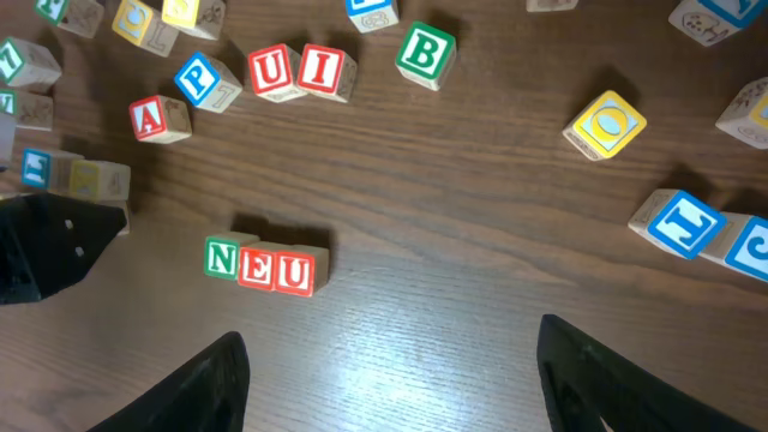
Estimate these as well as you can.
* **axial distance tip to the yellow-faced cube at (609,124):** 0.157m
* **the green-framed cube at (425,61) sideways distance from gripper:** right: 0.027m
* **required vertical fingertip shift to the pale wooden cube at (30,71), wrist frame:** up: 0.045m
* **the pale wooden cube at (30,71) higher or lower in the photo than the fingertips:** higher
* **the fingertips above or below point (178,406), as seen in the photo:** above
